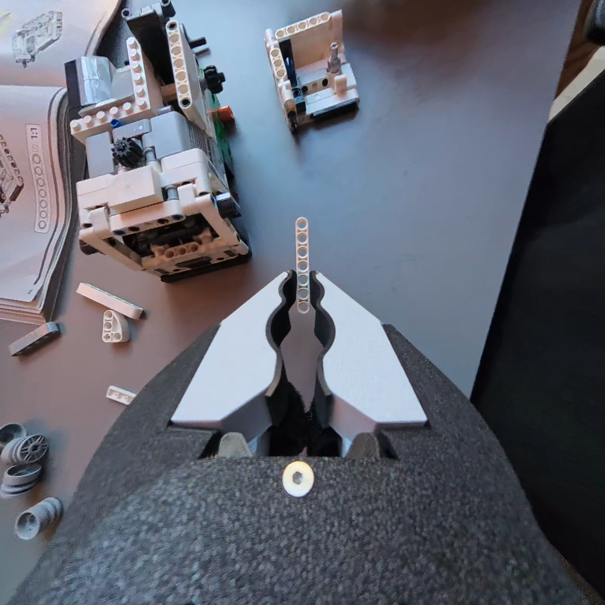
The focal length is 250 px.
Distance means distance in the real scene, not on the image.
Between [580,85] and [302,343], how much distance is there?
138.9 centimetres

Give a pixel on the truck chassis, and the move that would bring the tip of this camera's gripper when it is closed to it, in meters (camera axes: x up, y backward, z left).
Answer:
[157, 183], offset (0.044, 0.027, 0.072)

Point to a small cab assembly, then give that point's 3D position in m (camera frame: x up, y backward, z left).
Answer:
[311, 75], at (0.170, -0.190, -0.006)

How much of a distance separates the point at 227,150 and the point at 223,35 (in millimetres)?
112

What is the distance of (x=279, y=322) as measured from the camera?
10.2 cm

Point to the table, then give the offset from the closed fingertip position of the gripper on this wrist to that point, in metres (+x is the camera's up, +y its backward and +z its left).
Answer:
(409, 203), offset (0.055, -0.025, -0.075)

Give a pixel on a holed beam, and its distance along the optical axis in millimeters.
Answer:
[302, 258], 149 millimeters

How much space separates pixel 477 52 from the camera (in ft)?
0.605

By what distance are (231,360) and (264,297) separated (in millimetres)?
37

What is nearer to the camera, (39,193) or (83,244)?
(83,244)

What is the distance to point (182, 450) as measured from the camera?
5.8 centimetres

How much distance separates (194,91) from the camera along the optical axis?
0.140 meters

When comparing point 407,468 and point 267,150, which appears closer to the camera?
point 407,468

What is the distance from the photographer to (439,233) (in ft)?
0.566

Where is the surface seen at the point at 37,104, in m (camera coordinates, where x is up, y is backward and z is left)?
(0.147, -0.189, 0.197)

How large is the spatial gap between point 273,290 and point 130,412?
68 mm

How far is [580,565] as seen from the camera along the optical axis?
0.408ft

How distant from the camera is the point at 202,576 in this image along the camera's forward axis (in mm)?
39

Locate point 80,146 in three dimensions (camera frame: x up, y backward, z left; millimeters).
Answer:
(126, -205, 179)

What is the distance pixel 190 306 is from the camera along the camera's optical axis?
18.7 cm

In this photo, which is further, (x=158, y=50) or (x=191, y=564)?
(x=158, y=50)
